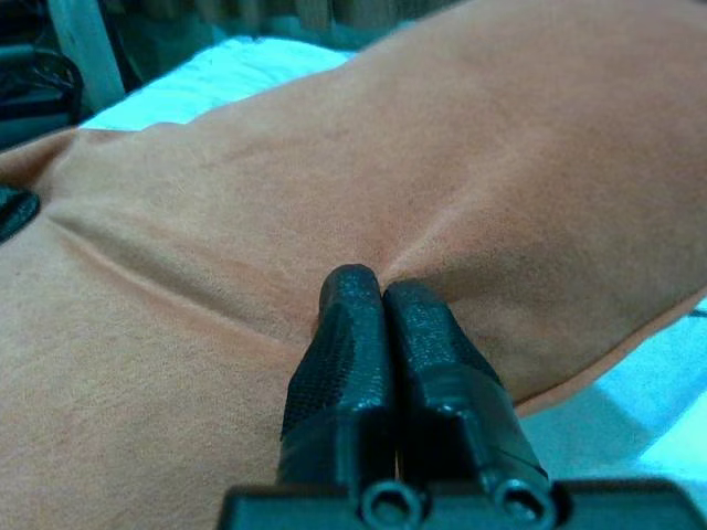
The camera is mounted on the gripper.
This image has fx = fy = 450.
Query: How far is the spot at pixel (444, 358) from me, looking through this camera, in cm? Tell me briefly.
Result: The depth of the spot at pixel (444, 358) is 6.5 cm.
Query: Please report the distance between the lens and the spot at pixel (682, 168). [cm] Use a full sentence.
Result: Relative to the camera, the spot at pixel (682, 168) sits at a depth of 11.5 cm.
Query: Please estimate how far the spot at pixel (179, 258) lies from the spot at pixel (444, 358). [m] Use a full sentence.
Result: A straight line from the spot at pixel (179, 258) to the spot at pixel (444, 358) would be 0.086 m long.
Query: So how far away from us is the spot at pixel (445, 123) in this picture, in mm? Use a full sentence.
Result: The z-distance from the camera to the spot at pixel (445, 123) is 129 mm.
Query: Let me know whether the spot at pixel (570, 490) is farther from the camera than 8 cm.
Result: no
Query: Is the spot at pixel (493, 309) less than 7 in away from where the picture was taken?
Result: yes
